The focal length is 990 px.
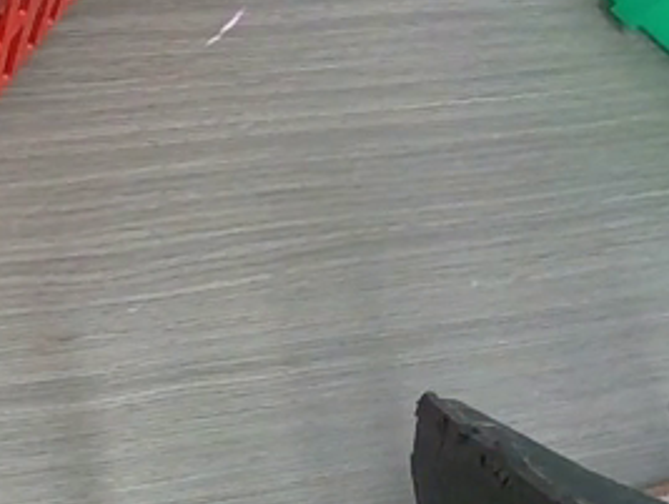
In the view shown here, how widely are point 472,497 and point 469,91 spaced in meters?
0.332

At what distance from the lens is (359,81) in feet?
1.392

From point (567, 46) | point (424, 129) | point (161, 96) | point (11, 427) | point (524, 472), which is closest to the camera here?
point (524, 472)

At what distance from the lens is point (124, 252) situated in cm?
36.4

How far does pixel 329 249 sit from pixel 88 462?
12.6cm

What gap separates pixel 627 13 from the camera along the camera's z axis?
47.5cm

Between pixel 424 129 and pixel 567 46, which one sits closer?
pixel 424 129

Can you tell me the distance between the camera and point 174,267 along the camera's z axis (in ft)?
1.210

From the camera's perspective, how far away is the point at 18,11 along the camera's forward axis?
29.4 centimetres

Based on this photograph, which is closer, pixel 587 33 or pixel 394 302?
pixel 394 302

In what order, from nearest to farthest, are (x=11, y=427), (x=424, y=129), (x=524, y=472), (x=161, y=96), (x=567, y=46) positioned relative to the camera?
(x=524, y=472) → (x=11, y=427) → (x=161, y=96) → (x=424, y=129) → (x=567, y=46)

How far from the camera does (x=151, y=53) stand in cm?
39.5

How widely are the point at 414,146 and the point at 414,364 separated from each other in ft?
0.305

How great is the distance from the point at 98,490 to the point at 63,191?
11.2 cm

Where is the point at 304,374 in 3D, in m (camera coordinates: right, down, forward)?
(-0.012, 0.046, 0.373)

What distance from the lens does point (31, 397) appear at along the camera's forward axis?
13.15 inches

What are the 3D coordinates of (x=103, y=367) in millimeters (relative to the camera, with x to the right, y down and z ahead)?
(-83, 42, 347)

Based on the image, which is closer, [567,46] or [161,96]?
[161,96]

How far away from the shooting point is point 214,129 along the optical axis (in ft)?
1.291

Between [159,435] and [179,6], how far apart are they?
0.178 metres

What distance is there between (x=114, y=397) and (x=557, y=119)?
230 mm

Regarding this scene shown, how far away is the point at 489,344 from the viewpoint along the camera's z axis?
15.90 inches

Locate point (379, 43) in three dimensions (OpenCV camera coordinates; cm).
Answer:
(1.8, -8.8, 43.4)
